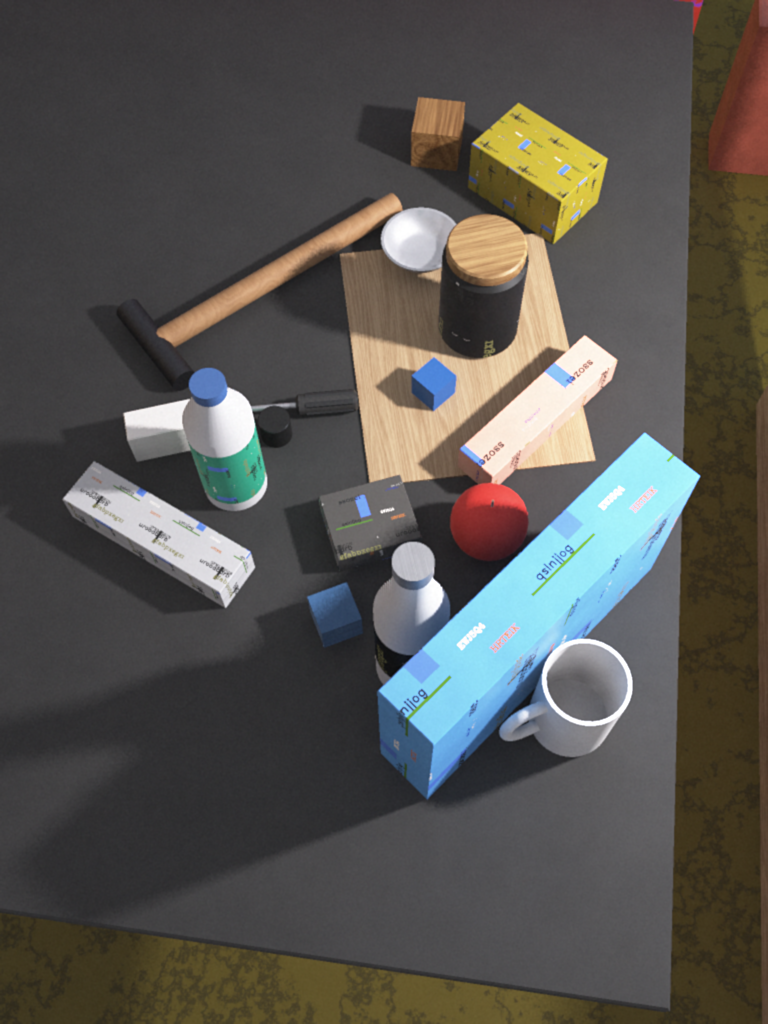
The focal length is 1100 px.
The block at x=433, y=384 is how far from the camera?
roughly 1069 millimeters
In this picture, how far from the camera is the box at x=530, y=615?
roughly 803 millimeters
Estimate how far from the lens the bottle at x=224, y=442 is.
roughly 936 millimeters
